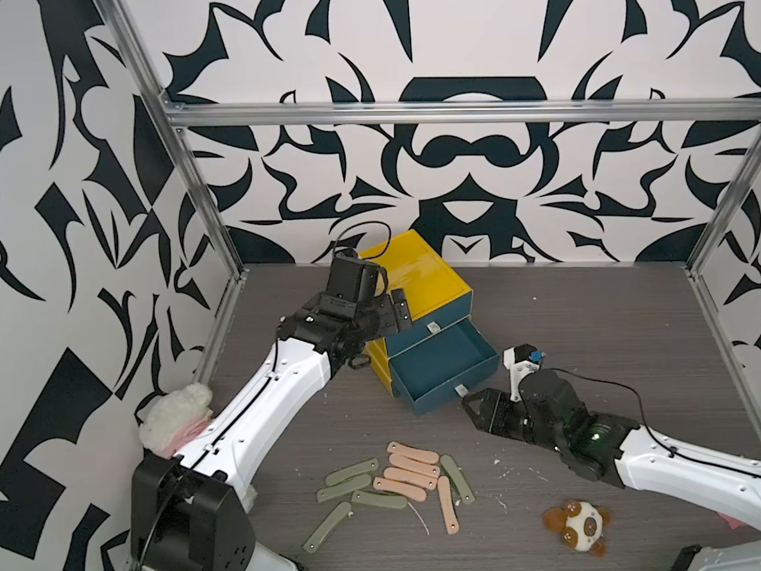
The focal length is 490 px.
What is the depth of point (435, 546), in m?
0.817
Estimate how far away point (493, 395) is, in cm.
72.5
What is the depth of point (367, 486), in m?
0.874
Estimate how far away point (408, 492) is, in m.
0.872
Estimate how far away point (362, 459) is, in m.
0.904
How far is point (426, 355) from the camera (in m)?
0.887
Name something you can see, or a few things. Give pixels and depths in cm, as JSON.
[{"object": "pink folding knife upright", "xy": [450, 516], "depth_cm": 84.4}, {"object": "pink folding knife top", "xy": [410, 450], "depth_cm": 91.5}, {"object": "olive folding knife", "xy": [375, 499], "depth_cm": 86.4}, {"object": "olive folding knife", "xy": [362, 482], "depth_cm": 87.7}, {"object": "olive folding knife lowest", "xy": [333, 519], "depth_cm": 84.0}, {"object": "olive folding knife", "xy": [338, 475], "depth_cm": 88.5}]
